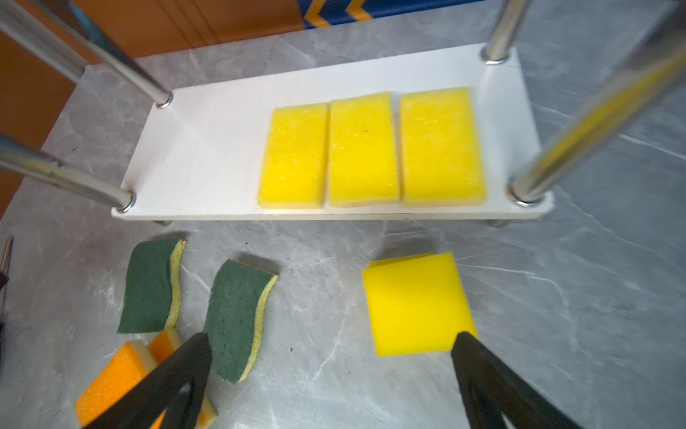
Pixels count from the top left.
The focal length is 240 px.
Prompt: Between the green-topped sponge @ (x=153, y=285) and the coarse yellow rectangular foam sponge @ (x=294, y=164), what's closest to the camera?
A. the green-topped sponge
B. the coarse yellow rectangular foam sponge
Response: B.

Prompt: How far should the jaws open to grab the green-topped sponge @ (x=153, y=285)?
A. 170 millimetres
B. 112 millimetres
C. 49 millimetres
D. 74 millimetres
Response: D.

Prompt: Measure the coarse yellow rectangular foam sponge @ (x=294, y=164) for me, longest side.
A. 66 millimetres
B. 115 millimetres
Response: B.

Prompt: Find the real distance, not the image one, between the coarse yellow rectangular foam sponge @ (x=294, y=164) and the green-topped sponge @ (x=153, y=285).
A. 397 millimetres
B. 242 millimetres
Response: B.

